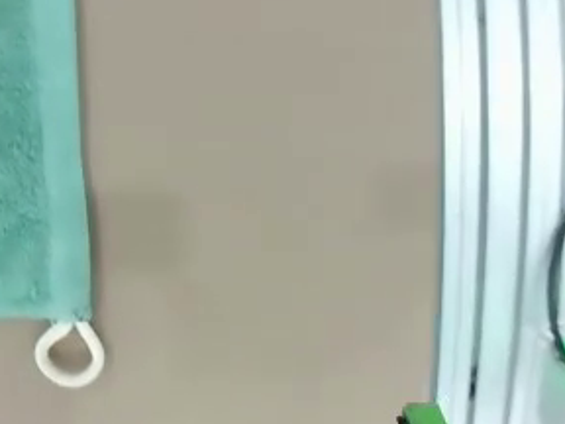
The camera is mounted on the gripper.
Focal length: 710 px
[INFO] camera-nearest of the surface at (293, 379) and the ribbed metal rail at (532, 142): The surface at (293, 379)
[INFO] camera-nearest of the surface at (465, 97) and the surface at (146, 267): The surface at (146, 267)
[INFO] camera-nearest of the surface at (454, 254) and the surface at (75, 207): The surface at (75, 207)
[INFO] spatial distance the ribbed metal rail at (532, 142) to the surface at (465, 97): 2.2 inches
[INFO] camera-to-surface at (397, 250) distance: 11.7 inches
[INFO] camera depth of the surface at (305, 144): 11.1 inches
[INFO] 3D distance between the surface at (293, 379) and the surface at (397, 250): 2.8 inches
